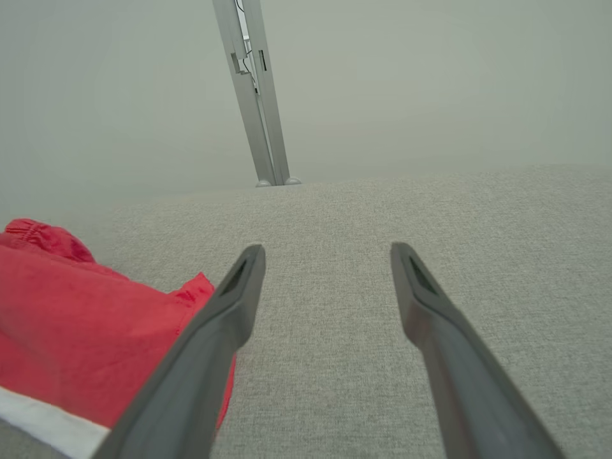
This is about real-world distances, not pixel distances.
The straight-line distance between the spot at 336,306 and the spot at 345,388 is 59mm.
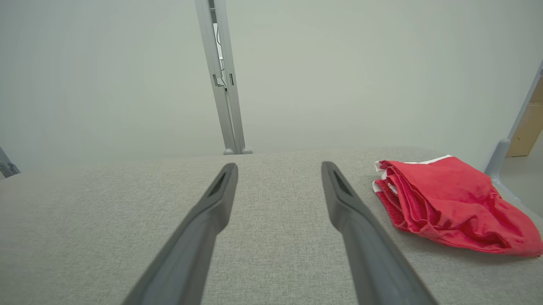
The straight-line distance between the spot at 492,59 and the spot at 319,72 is 517mm.
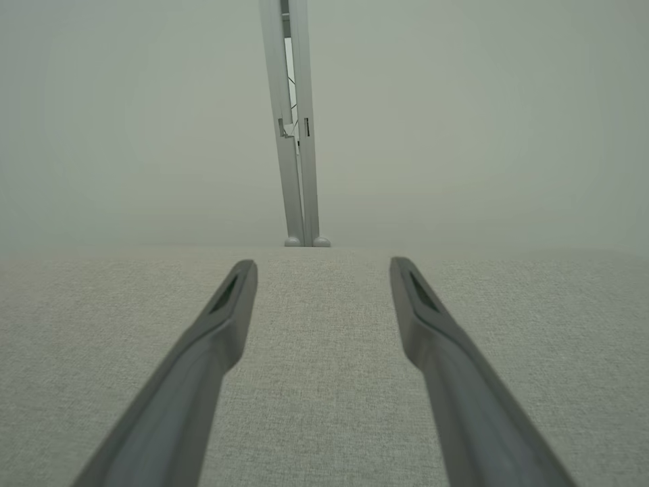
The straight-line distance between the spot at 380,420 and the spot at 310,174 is 549mm.
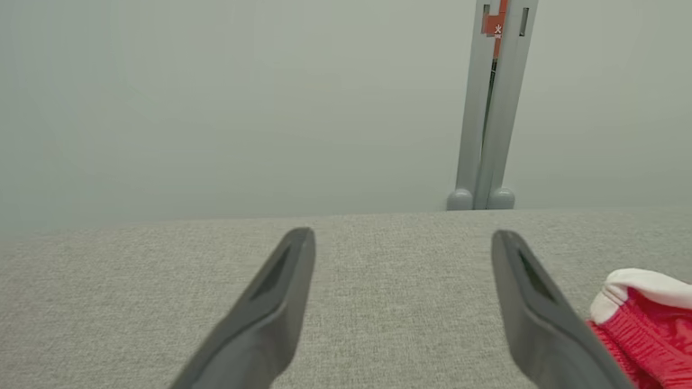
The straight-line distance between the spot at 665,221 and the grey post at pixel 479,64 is 323mm.
